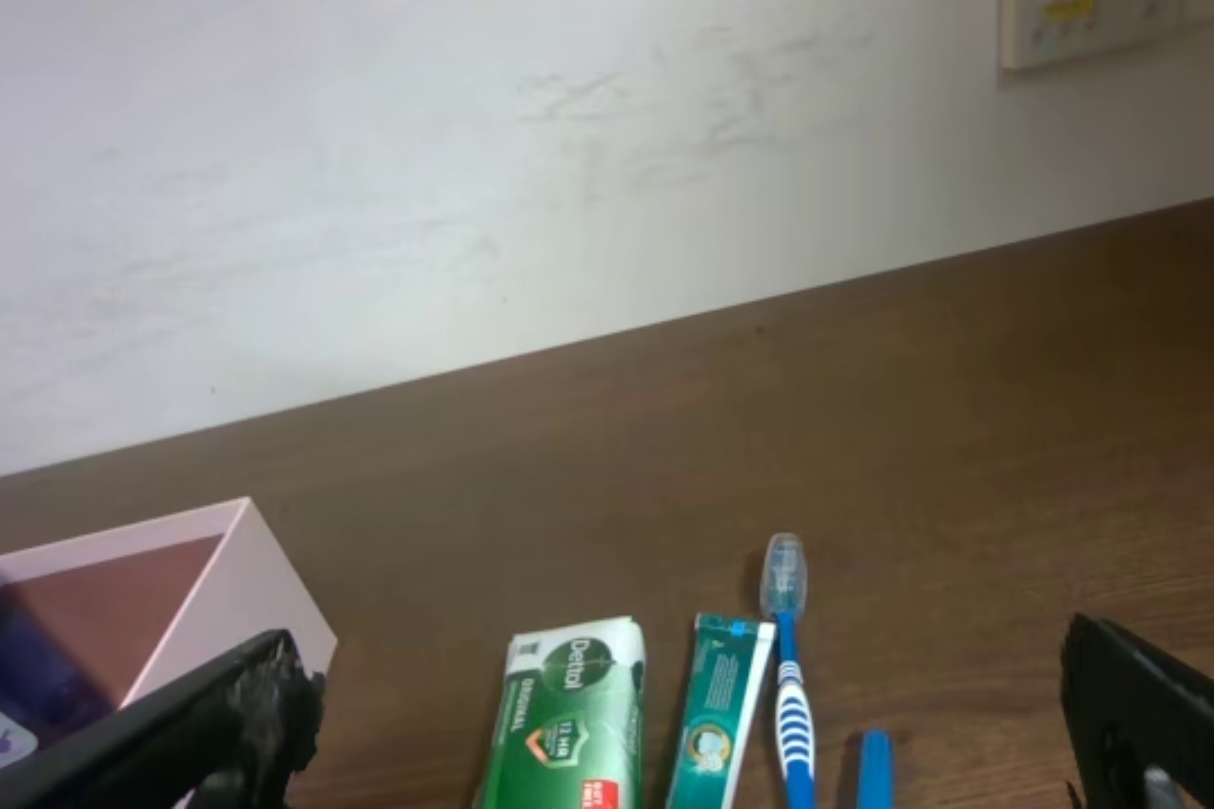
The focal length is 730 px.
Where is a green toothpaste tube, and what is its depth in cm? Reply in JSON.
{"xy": [729, 659], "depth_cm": 29.0}
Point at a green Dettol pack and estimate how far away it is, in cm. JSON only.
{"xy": [563, 765], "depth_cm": 24.2}
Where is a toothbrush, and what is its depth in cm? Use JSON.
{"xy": [783, 580], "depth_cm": 31.0}
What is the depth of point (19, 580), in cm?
32.4
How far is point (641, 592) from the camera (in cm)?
35.1
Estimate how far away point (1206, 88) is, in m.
0.583
